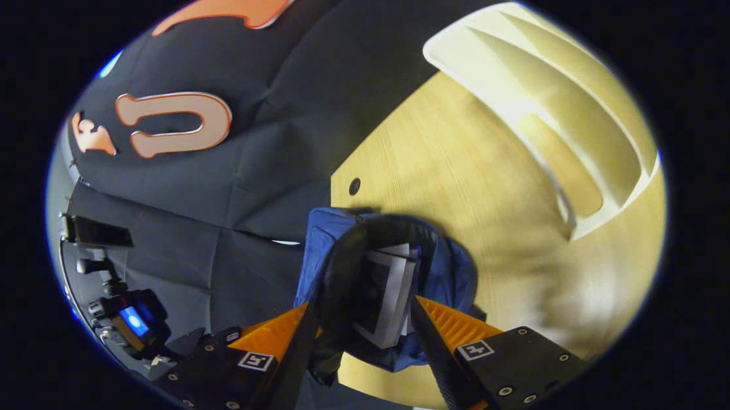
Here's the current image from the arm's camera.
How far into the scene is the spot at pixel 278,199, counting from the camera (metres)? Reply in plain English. The camera sees the spot at pixel 278,199 at a depth of 0.744 m.
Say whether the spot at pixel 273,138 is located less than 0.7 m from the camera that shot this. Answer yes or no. Yes
